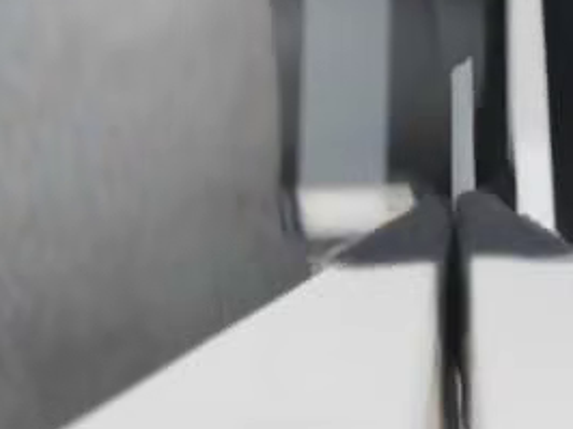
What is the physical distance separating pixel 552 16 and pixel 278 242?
0.303ft

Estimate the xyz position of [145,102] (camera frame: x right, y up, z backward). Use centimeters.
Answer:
(-3.7, 2.9, -36.8)

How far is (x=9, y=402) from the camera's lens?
0.40 meters

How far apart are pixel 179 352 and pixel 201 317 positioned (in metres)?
0.01

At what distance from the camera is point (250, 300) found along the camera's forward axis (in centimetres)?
36.7

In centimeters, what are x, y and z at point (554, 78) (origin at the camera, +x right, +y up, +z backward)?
(6.5, 3.3, -33.1)

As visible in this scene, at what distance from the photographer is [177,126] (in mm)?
366

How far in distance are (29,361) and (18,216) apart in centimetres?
4.1

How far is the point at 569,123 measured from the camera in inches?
13.02

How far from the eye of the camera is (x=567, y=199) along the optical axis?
0.33 metres

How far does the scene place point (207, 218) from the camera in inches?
14.46

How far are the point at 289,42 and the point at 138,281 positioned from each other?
0.08 metres

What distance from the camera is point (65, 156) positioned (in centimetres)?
37.9

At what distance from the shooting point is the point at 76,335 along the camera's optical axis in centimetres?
38.7

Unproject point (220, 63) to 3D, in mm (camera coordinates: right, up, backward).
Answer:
(-17, 39, -358)

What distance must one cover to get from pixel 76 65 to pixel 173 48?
0.094ft

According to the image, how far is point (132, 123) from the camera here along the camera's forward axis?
1.214 feet
